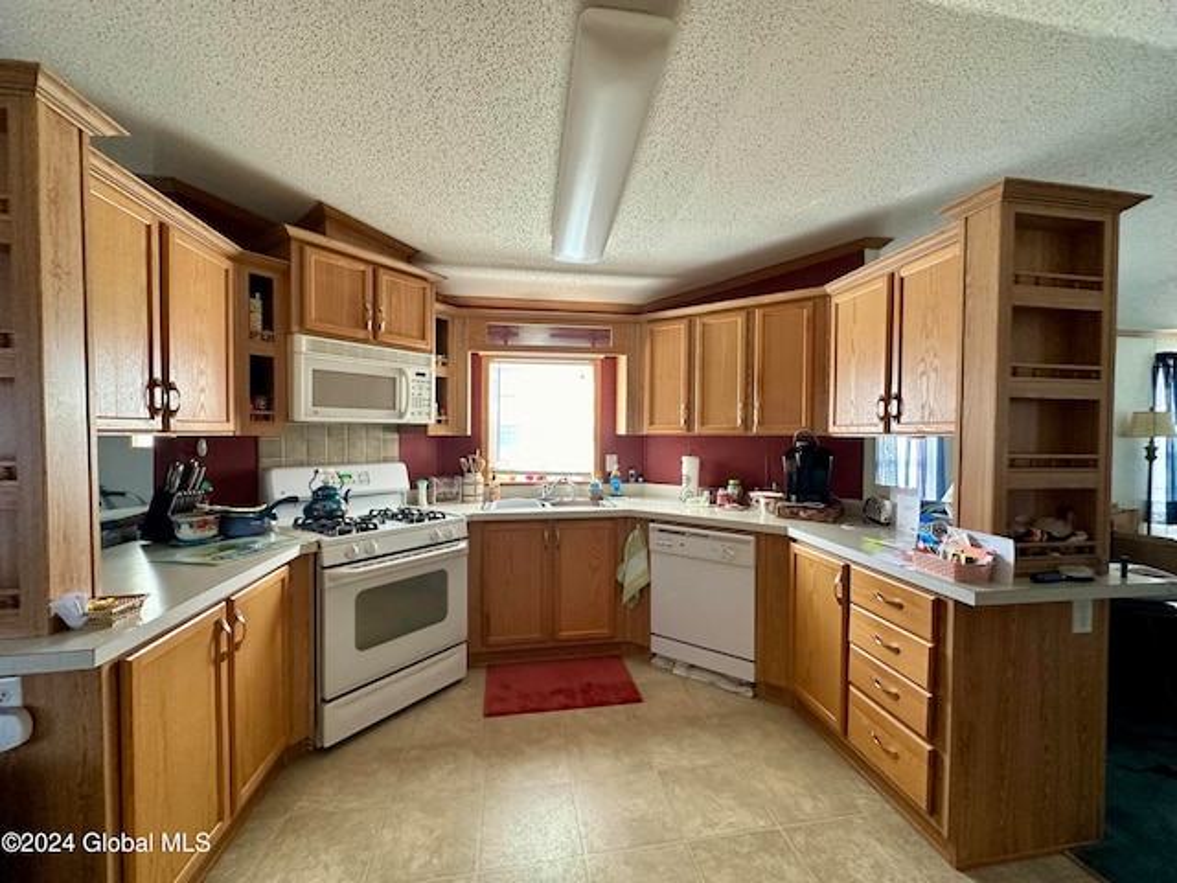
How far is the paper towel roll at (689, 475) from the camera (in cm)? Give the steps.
Edges: (690, 455), (689, 500)
True span ≈ 30.5 cm
Span in pixels = √((690 − 689)² + (500 − 455)²) = 45 px
Focal length ≈ 500 px
Distance from the camera = focal length × true span / span in pixels = 500 × 30.5 / 45 = 338.9 cm
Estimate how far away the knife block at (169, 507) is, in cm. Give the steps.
Edges: (181, 486), (159, 543)
True span ≈ 24.1 cm
Span in pixels = √((181 − 159)² + (543 − 486)²) = 61 px
Distance from the camera = focal length × true span / span in pixels = 500 × 24.1 / 61 = 197.5 cm
